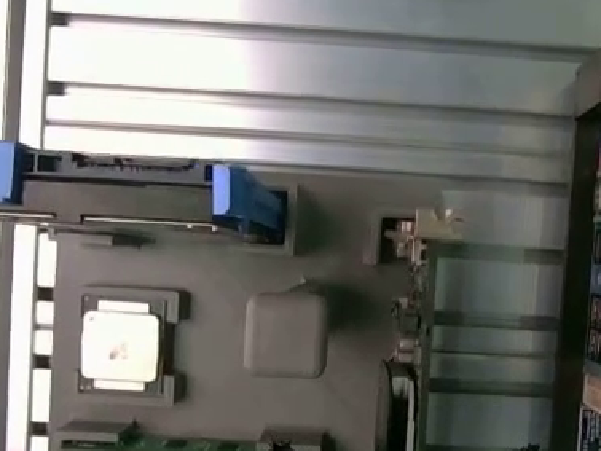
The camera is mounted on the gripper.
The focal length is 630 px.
1. In this image, which is closer: the gpu near (399, 443) or the hard drive near (107, 188)? Format: JSON
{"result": "hard drive"}
2. The surface at (590, 72) is further than the surface at (267, 335) by how much, in centimeters? No need to be exact. Format: JSON
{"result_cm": 10}
3. What's the length of the vector from the hard drive near (107, 188) to the gpu near (399, 443), in centimeters? No need to be exact. Format: JSON
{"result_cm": 17}
4. What's the distance to the surface at (21, 348) from the camera position, in centimeters? No need to be exact. Format: JSON
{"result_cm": 38}
5. Say whether the surface at (217, 314) is located less than 15 centimetres from the camera that shot this. Format: JSON
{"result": false}
6. Estimate the real-world distance between the surface at (244, 40) and the surface at (590, 72). In centimeters, please. No need to be exact. Format: JSON
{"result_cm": 20}
7. If I'm looking through this camera, how far away is the surface at (42, 399), in centimeters? No need to be exact. Format: JSON
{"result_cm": 38}
